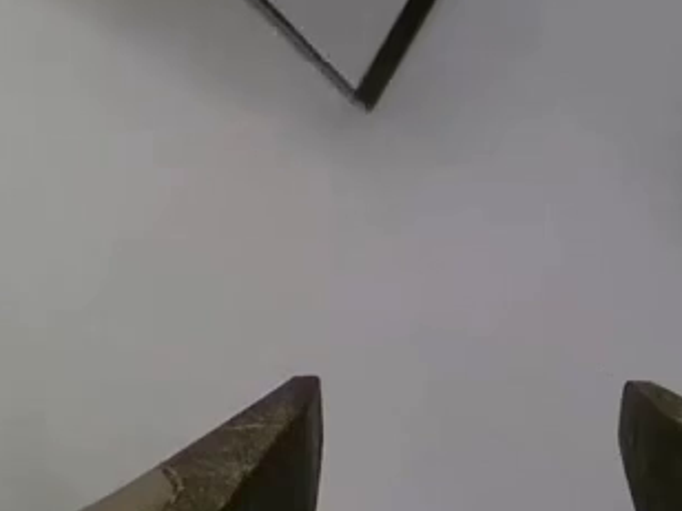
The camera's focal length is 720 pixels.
> Which one is less deep in the scene, point (614,397) or point (415,186)? Answer in JSON.
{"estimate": "point (614,397)"}
> Which one is less deep in the scene, point (240,246) or point (676,447)? Answer in JSON.
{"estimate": "point (676,447)"}
> Quick one: depth of point (366,240) (mm)? Answer in JSON.
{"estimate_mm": 300}
> Camera-to-point (215,372) range (mm)? Answer in JSON.
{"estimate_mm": 316}
> depth of point (251,386)
Measure in mm. Answer in JSON.
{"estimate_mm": 308}
> What is the distance between point (415,186) and point (240,246), measured point to point (mm)? Answer in JSON.
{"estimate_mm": 83}
> Between point (614,397) and point (215,372), what's the distance (mm)? Answer in JSON.
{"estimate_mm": 166}
